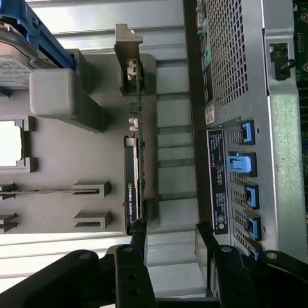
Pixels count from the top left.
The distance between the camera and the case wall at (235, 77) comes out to 18 centimeters.
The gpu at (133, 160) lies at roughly 22 centimeters from the camera.
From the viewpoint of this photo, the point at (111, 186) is 29 centimeters away.
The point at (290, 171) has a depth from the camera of 13 centimeters.
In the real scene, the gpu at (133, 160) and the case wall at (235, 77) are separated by 11 centimeters, point to point.
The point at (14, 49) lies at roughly 18 centimeters from the camera.
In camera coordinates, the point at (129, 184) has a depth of 22 centimeters.
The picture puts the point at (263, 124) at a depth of 14 centimeters.
